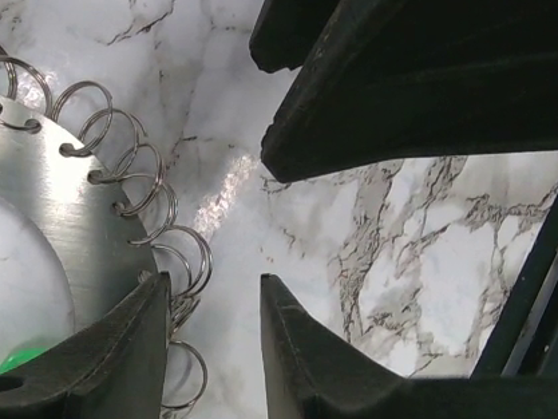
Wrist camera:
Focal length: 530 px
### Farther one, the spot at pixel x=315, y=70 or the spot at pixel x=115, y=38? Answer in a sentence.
The more distant is the spot at pixel x=115, y=38.

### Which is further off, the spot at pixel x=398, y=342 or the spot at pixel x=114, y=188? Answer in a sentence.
My answer is the spot at pixel x=398, y=342.

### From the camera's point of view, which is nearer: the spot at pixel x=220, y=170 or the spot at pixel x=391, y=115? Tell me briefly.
The spot at pixel x=391, y=115.

